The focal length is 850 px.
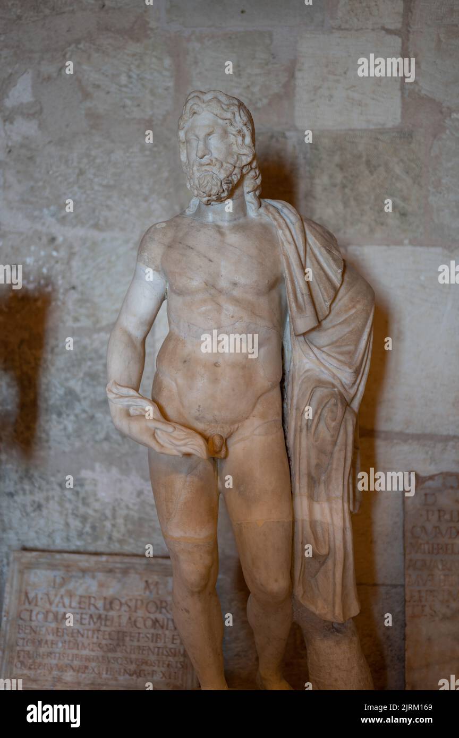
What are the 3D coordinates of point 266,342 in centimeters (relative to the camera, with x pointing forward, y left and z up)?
(266, -12, 8)

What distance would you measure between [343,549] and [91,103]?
6.90ft

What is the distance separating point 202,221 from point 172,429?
27.1 inches

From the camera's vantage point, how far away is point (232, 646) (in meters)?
3.40

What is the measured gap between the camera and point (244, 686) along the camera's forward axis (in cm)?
338

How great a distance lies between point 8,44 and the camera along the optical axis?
11.8ft

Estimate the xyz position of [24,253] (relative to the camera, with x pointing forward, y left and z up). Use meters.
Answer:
(3.61, 0.87, 0.49)

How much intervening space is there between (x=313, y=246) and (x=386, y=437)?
108 cm

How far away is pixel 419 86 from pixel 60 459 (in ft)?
7.01

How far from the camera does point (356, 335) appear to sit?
9.16ft

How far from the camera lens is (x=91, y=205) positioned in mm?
3574

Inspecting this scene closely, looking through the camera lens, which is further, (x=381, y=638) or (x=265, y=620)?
(x=381, y=638)

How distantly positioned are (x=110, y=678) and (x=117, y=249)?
5.67 feet

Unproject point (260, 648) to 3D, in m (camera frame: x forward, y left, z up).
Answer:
(2.85, -0.10, -0.94)

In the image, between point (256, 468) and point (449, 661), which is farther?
point (449, 661)

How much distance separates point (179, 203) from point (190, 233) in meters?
0.90

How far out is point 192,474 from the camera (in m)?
2.62

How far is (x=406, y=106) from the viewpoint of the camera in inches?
136

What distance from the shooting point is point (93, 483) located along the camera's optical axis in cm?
359

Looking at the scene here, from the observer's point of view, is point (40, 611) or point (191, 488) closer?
point (191, 488)
